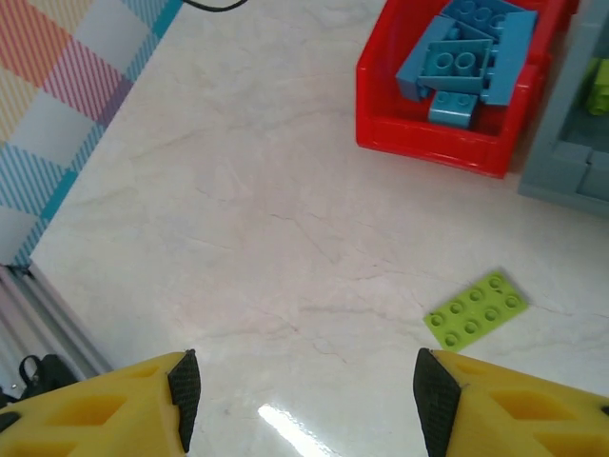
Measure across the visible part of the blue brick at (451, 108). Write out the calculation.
Real size ≈ 3.2 cm
Opposite edges: (431, 105), (472, 112)
Size in pixels = √((472 - 431)² + (112 - 105)²) = 42 px
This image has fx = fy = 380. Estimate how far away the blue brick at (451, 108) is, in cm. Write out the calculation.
Depth = focal length × real size / size in pixels = 380 × 3.2 / 42 = 29.0 cm
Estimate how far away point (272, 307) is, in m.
0.344
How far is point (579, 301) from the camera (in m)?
0.245
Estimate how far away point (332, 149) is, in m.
0.364
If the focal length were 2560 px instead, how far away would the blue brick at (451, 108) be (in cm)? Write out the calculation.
Depth = focal length × real size / size in pixels = 2560 × 3.2 / 42 = 195.0 cm
